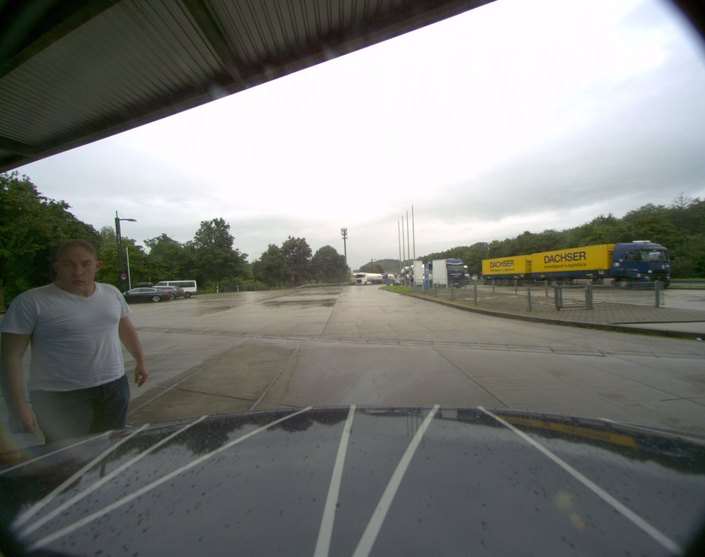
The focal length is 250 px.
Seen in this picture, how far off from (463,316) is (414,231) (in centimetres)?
2036

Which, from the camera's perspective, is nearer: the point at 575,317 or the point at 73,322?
the point at 73,322

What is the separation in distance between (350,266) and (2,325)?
234ft

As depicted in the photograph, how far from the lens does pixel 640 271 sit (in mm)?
19506

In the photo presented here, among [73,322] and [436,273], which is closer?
[73,322]

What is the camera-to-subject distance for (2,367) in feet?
4.17

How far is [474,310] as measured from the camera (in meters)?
10.8

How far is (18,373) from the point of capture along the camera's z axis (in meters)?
1.28

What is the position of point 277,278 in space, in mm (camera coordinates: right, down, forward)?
(-17367, -673, 56073)

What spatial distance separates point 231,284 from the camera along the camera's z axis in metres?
57.3

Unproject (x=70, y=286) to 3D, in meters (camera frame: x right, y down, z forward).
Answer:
(-1.61, 0.03, 1.41)

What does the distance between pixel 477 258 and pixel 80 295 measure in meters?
71.9

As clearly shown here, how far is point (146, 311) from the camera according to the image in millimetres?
15829

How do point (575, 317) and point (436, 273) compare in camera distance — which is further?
point (436, 273)

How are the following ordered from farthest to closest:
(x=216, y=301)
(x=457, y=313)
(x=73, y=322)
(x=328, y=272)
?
1. (x=328, y=272)
2. (x=216, y=301)
3. (x=457, y=313)
4. (x=73, y=322)

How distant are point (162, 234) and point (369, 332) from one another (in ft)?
300

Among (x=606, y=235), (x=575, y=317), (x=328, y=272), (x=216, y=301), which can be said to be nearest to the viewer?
(x=575, y=317)

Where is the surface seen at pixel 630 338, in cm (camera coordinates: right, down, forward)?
(665, 138, 595)

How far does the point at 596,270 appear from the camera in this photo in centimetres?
2255

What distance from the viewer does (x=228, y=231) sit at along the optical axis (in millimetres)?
43267

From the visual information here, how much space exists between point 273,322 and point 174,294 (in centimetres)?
2173

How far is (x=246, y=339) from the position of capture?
280 inches

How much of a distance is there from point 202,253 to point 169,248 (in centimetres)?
473
